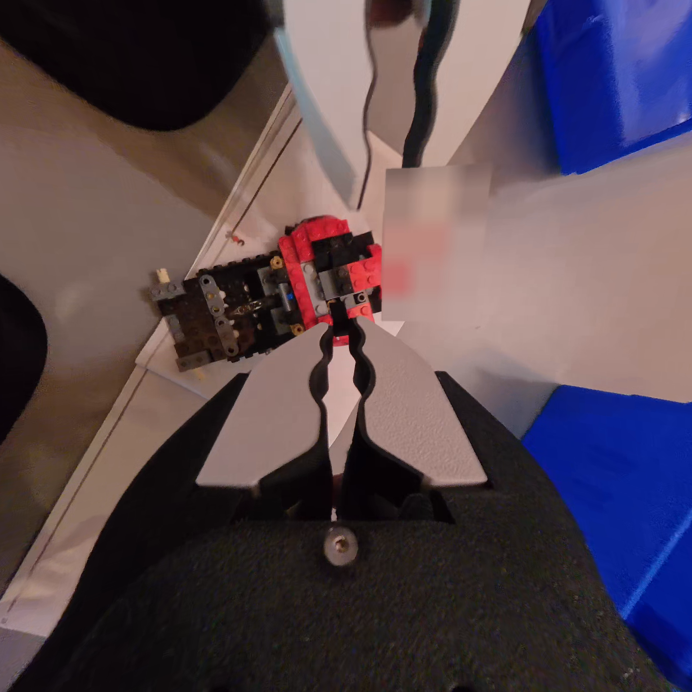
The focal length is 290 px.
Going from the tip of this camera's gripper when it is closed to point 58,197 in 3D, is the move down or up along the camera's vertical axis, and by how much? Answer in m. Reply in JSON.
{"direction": "up", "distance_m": 0.069}

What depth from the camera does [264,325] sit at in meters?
0.18

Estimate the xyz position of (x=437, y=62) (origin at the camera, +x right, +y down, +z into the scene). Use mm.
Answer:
(26, -82, 84)

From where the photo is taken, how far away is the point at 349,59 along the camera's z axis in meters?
0.08

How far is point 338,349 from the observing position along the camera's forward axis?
192 millimetres

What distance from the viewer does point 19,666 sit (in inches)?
7.22

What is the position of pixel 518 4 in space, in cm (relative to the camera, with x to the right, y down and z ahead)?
(4.6, -9.2, 7.8)

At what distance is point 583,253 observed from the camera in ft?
0.71

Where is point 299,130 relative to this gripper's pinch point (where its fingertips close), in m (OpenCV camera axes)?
(-0.026, -0.116, 0.026)

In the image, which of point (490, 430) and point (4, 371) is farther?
point (4, 371)

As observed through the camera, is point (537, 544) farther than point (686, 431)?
No

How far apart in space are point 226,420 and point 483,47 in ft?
0.42

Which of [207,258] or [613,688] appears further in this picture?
[207,258]

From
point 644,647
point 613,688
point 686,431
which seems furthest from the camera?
point 644,647

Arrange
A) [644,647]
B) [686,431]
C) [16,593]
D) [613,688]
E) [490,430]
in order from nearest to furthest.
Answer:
[613,688], [490,430], [686,431], [16,593], [644,647]

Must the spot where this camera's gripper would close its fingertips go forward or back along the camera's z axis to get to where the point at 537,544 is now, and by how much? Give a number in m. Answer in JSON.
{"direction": "back", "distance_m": 0.091}

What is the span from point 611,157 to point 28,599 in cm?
41.6

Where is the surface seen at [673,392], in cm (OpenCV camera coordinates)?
(28.6, 4.0, 25.3)

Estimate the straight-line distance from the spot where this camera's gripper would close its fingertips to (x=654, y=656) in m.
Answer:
0.33

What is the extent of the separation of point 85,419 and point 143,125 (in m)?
0.17

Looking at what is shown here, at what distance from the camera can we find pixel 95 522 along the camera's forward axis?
7.04 inches

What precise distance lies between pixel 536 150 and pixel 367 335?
7.77 inches

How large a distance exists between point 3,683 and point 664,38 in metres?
0.60

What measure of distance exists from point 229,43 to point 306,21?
11.5 cm

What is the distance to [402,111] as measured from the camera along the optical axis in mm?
179

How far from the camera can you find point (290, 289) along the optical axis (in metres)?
0.17

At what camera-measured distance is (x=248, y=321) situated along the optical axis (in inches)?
6.93
